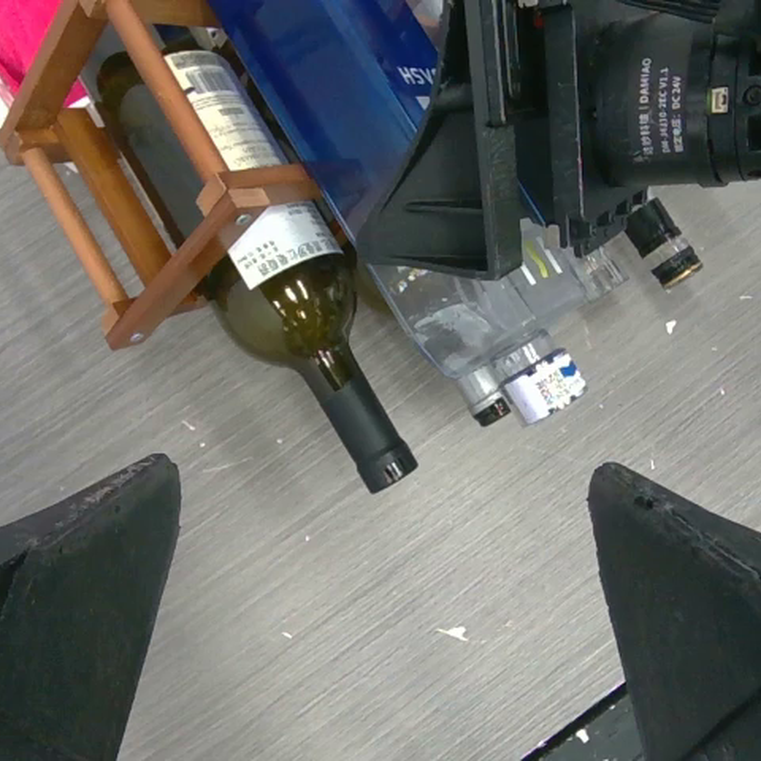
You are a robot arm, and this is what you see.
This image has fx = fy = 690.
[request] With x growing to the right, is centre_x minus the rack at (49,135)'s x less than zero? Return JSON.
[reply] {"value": "no"}
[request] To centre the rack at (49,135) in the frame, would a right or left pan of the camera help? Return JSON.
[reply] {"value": "left"}
